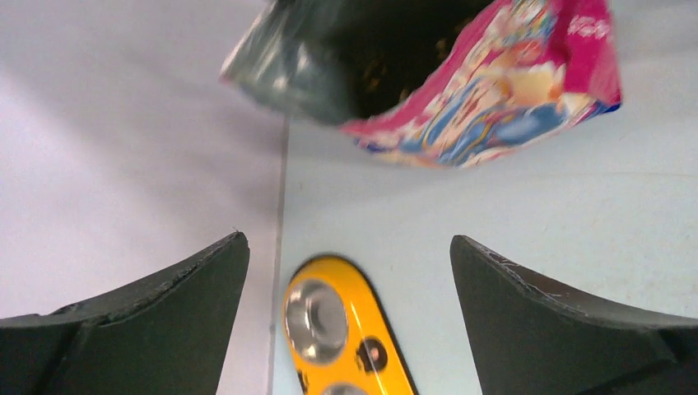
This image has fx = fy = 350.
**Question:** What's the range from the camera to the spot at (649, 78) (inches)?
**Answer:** Around 15.0in

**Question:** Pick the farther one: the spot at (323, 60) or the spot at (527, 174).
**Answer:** The spot at (527, 174)

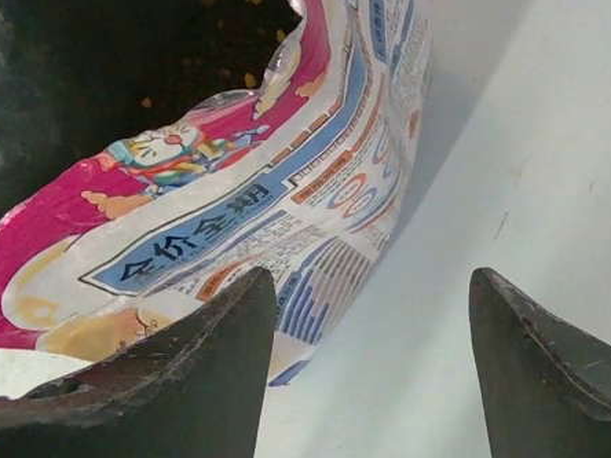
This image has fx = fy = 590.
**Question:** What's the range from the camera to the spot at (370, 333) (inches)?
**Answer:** Around 18.7in

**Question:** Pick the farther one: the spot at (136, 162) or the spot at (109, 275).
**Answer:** The spot at (109, 275)

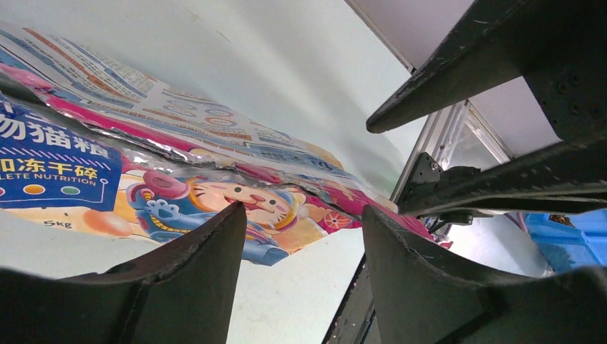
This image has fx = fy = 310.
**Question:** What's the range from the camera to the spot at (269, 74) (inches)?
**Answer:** Around 19.0in

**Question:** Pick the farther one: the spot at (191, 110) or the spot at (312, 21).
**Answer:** The spot at (312, 21)

